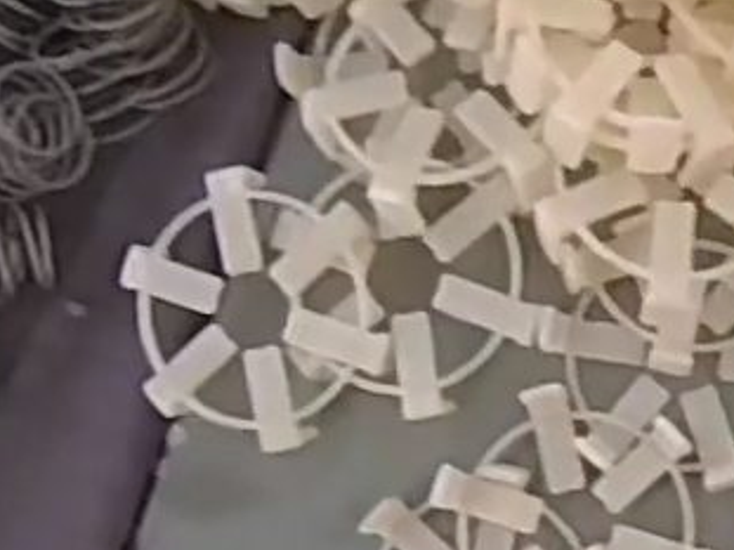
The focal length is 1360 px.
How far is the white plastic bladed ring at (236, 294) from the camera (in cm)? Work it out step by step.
Edge pixels: (260, 172), (261, 450)
Actual size ≈ 6.0 cm
Size in the image = √((261 - 260)² + (450 - 172)²) = 278 px
Depth = focal length × actual size / size in the image = 1360 × 6.0 / 278 = 29.4 cm
